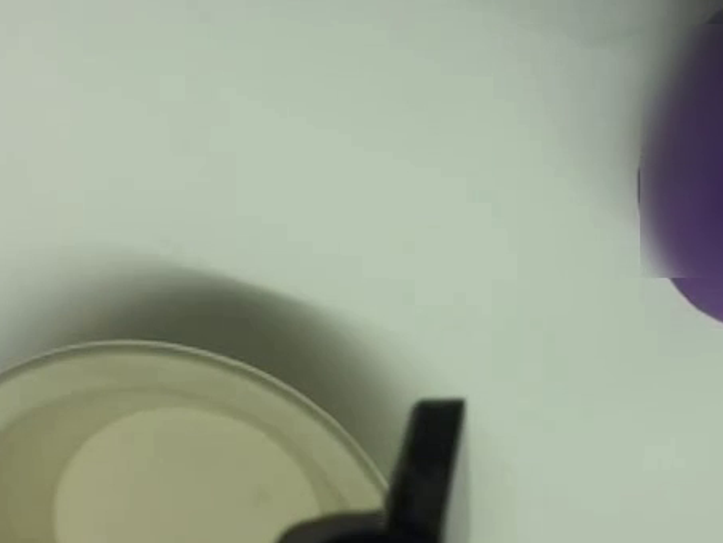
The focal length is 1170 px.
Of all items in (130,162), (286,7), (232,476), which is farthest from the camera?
(232,476)

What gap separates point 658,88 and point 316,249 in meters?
0.113

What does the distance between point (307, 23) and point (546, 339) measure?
11.7cm

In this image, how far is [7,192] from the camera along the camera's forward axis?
14.61 inches

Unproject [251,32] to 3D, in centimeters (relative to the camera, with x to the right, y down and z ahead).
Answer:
(-3.0, -6.8, 34.3)

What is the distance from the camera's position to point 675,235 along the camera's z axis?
27.7cm

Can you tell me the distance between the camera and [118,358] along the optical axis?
1.129 feet

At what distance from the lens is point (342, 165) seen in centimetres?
35.1

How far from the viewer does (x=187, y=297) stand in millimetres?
373

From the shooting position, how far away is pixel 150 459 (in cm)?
39.0

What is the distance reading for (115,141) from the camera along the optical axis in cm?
36.0

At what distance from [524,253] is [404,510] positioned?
0.230 metres

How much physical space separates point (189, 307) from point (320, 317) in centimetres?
4.0

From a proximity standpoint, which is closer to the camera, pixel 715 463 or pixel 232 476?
pixel 715 463

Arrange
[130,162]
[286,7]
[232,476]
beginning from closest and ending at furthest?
[286,7], [130,162], [232,476]

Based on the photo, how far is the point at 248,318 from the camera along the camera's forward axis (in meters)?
0.372

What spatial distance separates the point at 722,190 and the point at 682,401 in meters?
0.112

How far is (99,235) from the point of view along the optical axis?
0.371 metres

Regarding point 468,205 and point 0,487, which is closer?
point 468,205

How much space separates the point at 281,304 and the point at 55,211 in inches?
2.83

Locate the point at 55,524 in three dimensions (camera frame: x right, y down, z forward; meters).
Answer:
(-0.098, 0.083, 0.401)

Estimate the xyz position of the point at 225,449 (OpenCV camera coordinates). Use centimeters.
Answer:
(-4.2, 5.7, 38.5)

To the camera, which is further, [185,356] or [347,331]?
[347,331]
